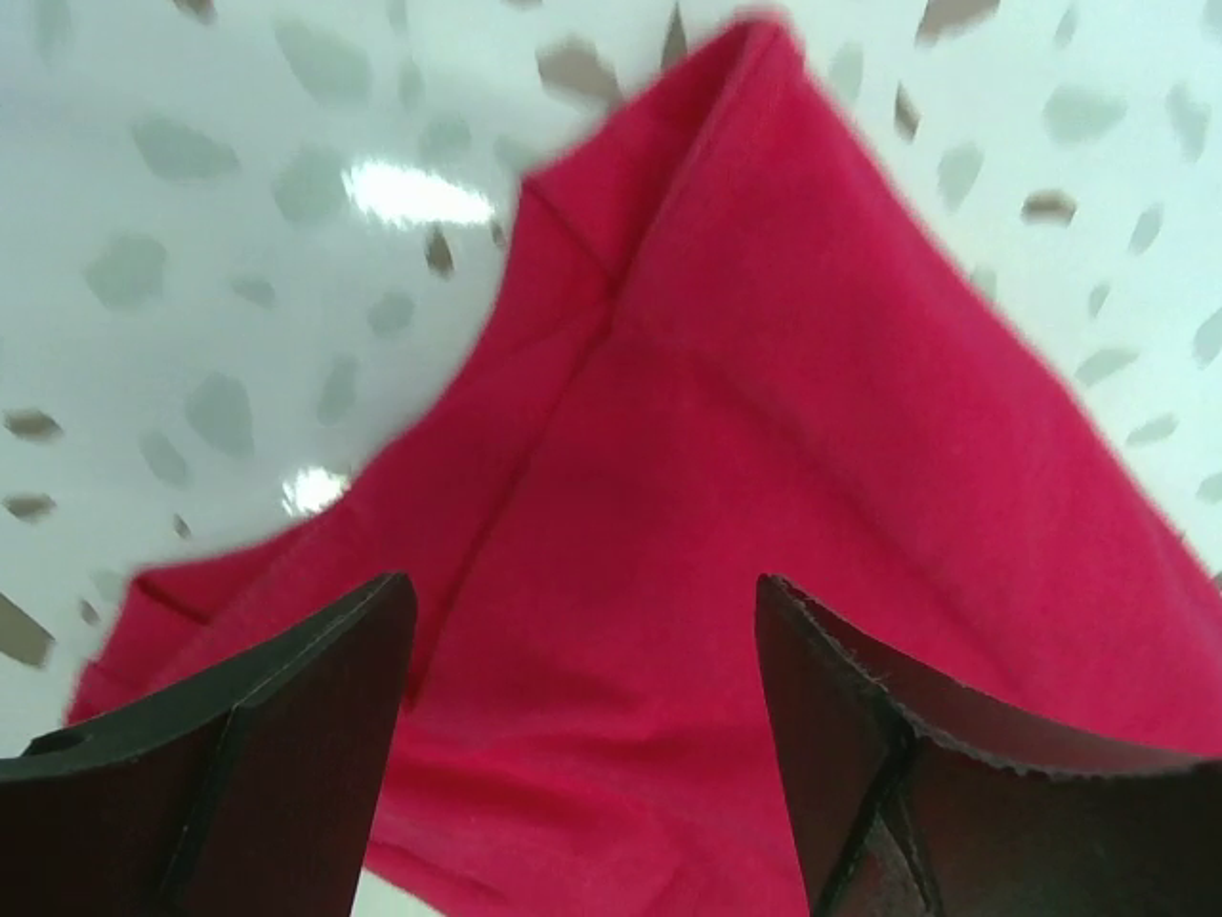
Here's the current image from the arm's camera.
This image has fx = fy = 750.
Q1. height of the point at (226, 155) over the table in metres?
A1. 0.000 m.

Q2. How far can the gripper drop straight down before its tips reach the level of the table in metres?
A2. 0.045 m.

